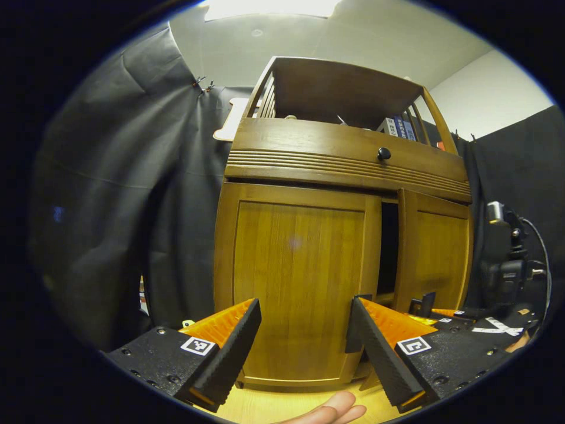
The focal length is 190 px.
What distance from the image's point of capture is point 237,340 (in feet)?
0.28

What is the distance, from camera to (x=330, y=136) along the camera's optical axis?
301 mm

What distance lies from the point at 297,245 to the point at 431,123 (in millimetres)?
1124

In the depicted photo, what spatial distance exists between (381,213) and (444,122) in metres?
0.46

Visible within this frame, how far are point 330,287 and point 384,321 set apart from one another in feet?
0.56

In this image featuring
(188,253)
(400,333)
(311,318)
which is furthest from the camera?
(188,253)

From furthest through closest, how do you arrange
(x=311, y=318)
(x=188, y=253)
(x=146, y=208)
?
(x=188, y=253), (x=146, y=208), (x=311, y=318)

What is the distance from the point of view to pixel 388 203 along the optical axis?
0.27 m

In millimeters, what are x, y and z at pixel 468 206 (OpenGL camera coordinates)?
(409, 17, -264)

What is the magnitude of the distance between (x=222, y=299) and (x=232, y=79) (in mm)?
1111

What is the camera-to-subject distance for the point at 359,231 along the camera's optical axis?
26.8 cm

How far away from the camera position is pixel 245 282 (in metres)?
0.26

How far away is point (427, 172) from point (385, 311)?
323 millimetres

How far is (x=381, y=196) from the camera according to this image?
0.27 m

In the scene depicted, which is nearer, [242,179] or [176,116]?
[242,179]

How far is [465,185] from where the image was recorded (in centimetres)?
27.2

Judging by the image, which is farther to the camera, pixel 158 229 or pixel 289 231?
pixel 158 229

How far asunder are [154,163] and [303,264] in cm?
59.1

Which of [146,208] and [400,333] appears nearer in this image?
[400,333]

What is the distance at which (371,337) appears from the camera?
83mm

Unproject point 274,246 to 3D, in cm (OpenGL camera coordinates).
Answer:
(-1.2, -5.6, -26.7)

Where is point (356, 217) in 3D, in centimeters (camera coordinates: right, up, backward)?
(11.2, -1.0, -27.0)

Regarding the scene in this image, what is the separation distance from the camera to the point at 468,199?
26.3 centimetres
